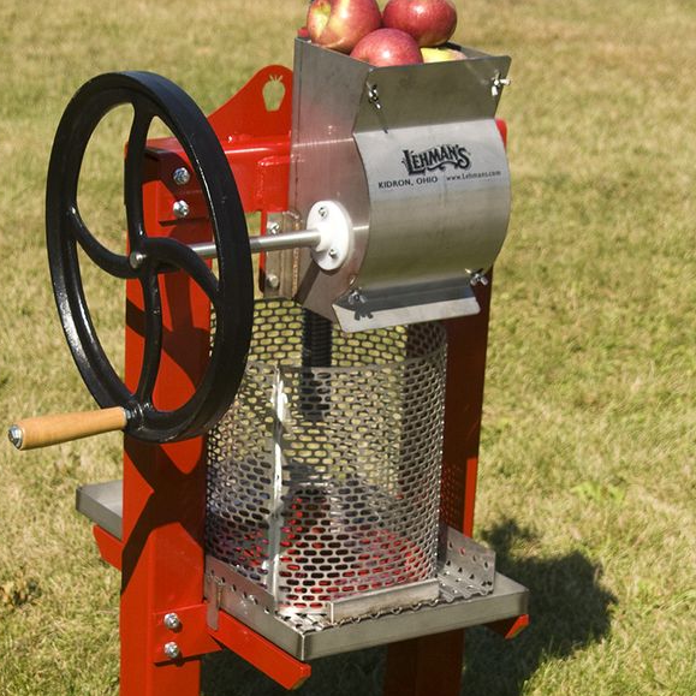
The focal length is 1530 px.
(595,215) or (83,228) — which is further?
(595,215)

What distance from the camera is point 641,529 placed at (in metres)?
4.78

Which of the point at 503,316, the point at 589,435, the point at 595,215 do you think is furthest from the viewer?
the point at 595,215

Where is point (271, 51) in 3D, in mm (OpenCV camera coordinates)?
(-545, -2101, 10874)

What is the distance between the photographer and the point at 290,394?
109 inches

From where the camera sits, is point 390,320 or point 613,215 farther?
point 613,215

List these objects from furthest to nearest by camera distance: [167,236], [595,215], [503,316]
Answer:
[595,215] > [503,316] > [167,236]

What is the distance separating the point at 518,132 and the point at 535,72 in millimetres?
1707

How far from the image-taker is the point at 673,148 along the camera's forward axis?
9.05m

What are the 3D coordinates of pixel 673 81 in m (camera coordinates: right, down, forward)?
(2.28, -1.86, 10.76)

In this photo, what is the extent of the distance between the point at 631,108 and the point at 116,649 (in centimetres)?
678

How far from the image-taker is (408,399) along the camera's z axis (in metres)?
2.86

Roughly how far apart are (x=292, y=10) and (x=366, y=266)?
1014 centimetres

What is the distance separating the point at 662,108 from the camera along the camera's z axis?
9.94m

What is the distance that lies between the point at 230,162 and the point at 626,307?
4.05m

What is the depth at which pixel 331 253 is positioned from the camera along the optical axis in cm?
262

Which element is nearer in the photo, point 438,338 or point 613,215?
point 438,338

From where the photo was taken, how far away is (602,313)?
21.2 ft

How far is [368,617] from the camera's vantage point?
2.73m

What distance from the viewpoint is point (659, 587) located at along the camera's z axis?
4.43m

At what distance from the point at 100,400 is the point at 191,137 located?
60cm

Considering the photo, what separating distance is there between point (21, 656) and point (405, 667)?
122cm

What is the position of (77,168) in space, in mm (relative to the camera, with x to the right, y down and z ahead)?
(-488, -323, 2763)
